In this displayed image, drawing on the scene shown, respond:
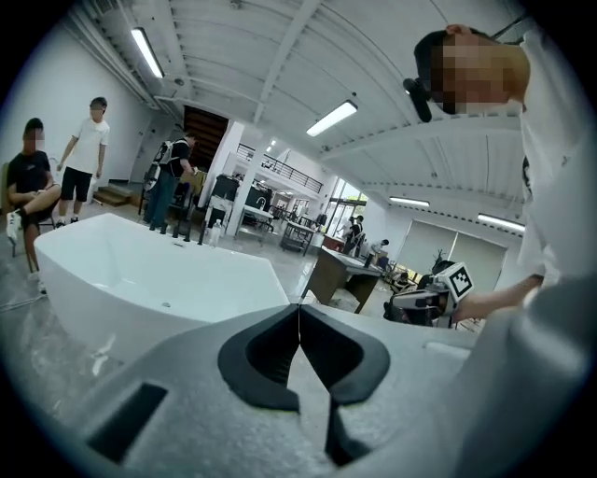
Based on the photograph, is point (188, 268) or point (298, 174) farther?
point (298, 174)

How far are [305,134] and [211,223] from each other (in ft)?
9.401

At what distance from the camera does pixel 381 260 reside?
472.0cm

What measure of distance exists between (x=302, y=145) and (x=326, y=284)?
3.329 meters

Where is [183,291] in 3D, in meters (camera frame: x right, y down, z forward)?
(-0.530, 0.261, 0.523)

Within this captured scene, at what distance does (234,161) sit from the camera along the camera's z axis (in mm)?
4143

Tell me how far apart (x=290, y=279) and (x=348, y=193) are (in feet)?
12.673

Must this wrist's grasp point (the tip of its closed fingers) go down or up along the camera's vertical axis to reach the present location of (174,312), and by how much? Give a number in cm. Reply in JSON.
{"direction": "down", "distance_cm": 24.0}

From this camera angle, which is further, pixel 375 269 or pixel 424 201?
pixel 424 201

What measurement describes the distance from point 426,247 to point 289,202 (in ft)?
16.868

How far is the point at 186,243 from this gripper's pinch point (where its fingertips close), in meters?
1.146

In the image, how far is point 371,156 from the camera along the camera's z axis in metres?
2.664

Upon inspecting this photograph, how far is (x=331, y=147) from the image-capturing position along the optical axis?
2999 mm

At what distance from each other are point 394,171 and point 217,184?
422.8cm

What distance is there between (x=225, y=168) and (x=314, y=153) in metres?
2.808

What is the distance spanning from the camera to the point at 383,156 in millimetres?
2467

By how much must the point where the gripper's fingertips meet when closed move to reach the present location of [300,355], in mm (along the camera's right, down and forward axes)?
(20, 931, 842)

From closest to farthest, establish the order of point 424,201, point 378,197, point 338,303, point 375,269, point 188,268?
point 188,268, point 375,269, point 338,303, point 424,201, point 378,197

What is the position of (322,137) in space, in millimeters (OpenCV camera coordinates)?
(556, -2194, 2751)

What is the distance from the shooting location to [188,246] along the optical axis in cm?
88.3

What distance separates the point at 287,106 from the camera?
2.057 metres

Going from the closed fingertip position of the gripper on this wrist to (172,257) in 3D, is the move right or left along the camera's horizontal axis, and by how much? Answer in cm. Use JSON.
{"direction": "left", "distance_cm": 79.4}

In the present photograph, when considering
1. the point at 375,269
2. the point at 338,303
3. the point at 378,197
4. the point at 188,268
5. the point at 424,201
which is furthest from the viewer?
the point at 378,197

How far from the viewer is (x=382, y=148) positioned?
2256 millimetres

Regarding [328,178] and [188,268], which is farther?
[328,178]

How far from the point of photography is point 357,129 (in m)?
2.047

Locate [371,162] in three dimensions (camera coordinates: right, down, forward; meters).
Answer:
(1.779, -1.747, 2.924)
